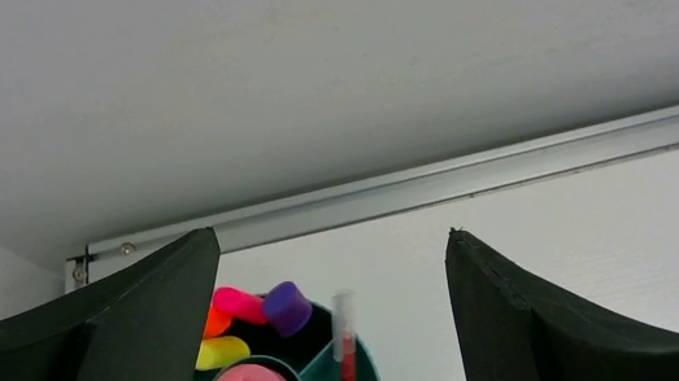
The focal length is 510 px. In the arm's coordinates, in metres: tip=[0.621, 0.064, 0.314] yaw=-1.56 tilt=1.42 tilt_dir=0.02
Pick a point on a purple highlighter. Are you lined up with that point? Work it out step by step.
Purple highlighter: pixel (286, 307)
Spot straight below the gripper: (364, 371)
Offset right in the image ≈ -0.043 m
Offset up in the image ≈ 0.029 m
Image right, in the arm's axes = (cos(yaw), sin(yaw)) = (cos(-1.56), sin(-1.56)) = (0.011, -1.000)
Image up, in the arm's axes = (-sin(yaw), cos(yaw)) = (1.000, 0.011)
Move = offset right × image right + offset up × image up = -0.043 × (0.011, -1.000) + 0.029 × (1.000, 0.011) = (0.029, 0.043) m
Target = tip + move = (0.621, 0.064) + (0.029, 0.043) = (0.650, 0.107) m
Length of the move = √(0.029² + 0.043²) = 0.052 m
Lined up (within 0.02 m)? 0.052 ≥ 0.02, so no
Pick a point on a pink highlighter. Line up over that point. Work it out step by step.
Pink highlighter: pixel (236, 303)
Spot straight below the gripper: (364, 371)
Offset right in the image ≈ -0.074 m
Offset up in the image ≈ 0.033 m
Image right, in the arm's axes = (cos(yaw), sin(yaw)) = (cos(-1.56), sin(-1.56)) = (0.011, -1.000)
Image up, in the arm's axes = (-sin(yaw), cos(yaw)) = (1.000, 0.011)
Move = offset right × image right + offset up × image up = -0.074 × (0.011, -1.000) + 0.033 × (1.000, 0.011) = (0.032, 0.074) m
Target = tip + move = (0.621, 0.064) + (0.032, 0.074) = (0.653, 0.138) m
Length of the move = √(0.032² + 0.074²) = 0.081 m
Lined up before the move (within 0.02 m)? 0.081 ≥ 0.02, so no
